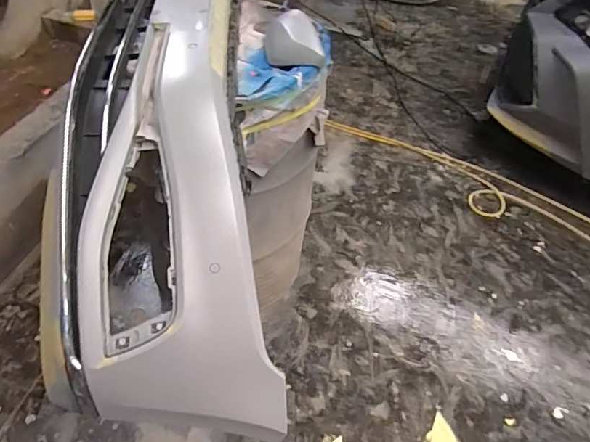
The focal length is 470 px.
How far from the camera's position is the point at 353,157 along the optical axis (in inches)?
91.67

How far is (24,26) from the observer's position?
240.0 centimetres

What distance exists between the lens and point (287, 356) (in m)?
1.595

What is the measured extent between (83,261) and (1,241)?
103.5 cm

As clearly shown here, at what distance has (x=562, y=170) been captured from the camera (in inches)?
82.80

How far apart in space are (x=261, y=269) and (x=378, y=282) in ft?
1.810

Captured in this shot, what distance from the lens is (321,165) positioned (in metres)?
2.264

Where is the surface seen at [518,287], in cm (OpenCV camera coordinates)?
(83.8, 24.6, 186.0)

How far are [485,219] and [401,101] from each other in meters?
0.941

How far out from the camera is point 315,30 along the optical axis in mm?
1200

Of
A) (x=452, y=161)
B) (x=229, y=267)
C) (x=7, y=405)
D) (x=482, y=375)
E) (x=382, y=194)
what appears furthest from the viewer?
(x=452, y=161)

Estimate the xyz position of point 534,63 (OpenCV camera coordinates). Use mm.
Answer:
(1010, -671, 2048)

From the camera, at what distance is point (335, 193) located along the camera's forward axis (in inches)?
84.26

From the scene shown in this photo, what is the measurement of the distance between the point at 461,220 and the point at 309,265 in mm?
717

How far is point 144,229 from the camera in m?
1.937

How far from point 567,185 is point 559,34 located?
0.630 metres

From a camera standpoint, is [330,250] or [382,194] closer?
[330,250]

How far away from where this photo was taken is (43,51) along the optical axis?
2.413 metres

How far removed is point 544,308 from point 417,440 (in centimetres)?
74.0

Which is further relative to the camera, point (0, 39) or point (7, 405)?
point (0, 39)

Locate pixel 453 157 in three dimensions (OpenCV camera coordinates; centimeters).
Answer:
(79.5, -32.5, 242.9)

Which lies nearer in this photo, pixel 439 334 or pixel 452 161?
pixel 439 334

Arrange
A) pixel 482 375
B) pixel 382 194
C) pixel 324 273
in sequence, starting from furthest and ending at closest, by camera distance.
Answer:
pixel 382 194 > pixel 324 273 > pixel 482 375
